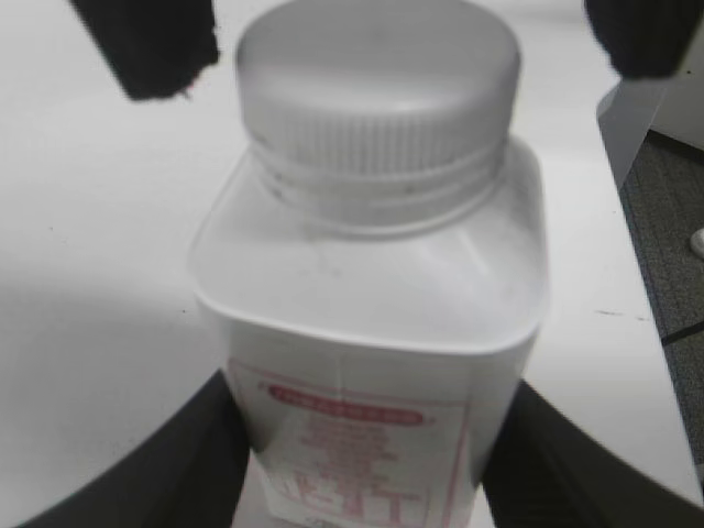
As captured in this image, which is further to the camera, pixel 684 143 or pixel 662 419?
pixel 684 143

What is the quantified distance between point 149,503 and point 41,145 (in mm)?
221

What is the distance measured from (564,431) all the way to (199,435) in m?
0.06

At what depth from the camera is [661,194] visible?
3.305 feet

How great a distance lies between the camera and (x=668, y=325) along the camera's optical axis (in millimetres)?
827

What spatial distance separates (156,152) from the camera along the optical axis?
0.24 meters

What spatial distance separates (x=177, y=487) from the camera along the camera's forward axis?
76 mm

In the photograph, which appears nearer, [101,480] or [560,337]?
[101,480]

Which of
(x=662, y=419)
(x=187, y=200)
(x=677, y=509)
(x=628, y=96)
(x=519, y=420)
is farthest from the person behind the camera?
(x=628, y=96)

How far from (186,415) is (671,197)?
43.38 inches

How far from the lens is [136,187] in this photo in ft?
0.74

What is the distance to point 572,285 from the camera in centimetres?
19.2

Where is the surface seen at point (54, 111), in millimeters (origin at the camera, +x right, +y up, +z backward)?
(-143, 65, -263)

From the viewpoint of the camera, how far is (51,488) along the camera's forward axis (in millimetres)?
144

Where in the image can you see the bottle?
(369, 330)

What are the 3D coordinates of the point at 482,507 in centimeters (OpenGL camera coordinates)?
(3.4, -6.9, -14.4)

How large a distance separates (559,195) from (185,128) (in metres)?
0.17

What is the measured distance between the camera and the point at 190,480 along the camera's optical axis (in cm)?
8.2
